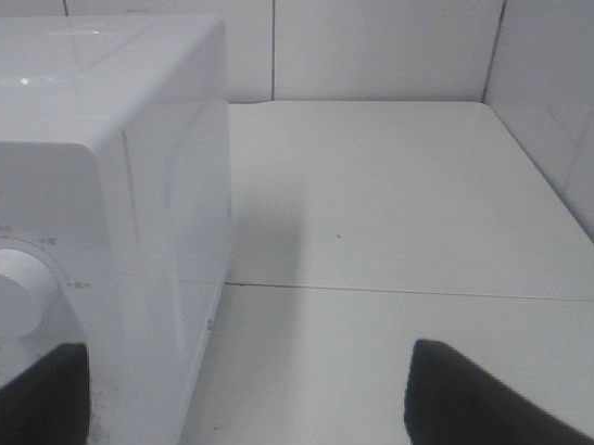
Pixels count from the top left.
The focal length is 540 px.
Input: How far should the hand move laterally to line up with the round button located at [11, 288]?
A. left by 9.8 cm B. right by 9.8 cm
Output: A
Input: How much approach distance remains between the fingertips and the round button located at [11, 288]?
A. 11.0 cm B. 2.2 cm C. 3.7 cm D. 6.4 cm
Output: A
